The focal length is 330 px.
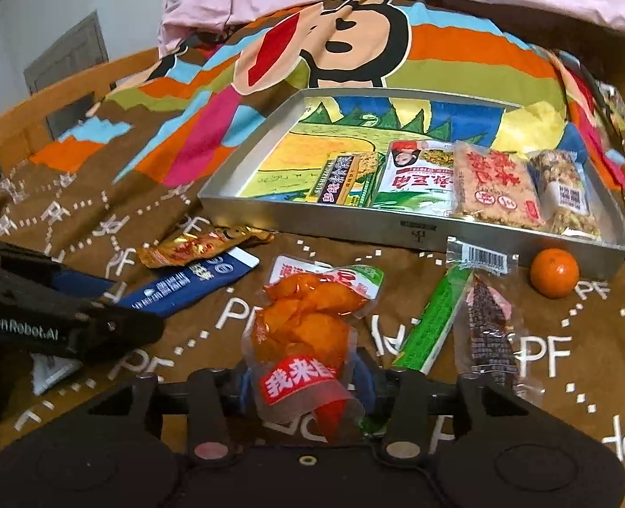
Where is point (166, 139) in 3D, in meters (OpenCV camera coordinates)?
(-0.159, -0.129, 0.321)

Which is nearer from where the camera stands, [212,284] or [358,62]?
[212,284]

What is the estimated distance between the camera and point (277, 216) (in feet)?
0.800

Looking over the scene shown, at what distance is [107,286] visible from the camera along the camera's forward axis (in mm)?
202

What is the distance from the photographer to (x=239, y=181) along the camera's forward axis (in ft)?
1.015

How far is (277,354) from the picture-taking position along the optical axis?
0.407ft

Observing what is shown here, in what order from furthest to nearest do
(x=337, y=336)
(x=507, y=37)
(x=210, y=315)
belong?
(x=507, y=37)
(x=210, y=315)
(x=337, y=336)

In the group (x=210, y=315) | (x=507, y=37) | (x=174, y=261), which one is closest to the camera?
(x=210, y=315)

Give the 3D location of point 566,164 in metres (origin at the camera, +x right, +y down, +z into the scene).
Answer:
(0.224, -0.084, 0.218)

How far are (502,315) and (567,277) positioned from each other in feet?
0.176

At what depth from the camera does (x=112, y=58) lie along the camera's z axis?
1.036 m

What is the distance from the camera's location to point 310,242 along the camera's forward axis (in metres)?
0.243

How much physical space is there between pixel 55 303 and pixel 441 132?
0.379 m

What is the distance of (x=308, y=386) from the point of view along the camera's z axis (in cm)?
10.8

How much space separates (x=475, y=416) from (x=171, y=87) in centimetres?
68.4

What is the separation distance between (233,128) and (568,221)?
0.349 metres

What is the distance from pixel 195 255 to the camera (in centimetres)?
22.9

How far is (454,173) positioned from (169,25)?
75.8 cm

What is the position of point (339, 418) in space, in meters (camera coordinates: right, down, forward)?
(0.009, 0.057, 0.103)

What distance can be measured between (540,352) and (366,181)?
0.617 feet

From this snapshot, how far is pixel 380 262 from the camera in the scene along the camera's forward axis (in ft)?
0.714

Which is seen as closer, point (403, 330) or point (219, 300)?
point (403, 330)

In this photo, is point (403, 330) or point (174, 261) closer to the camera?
point (403, 330)
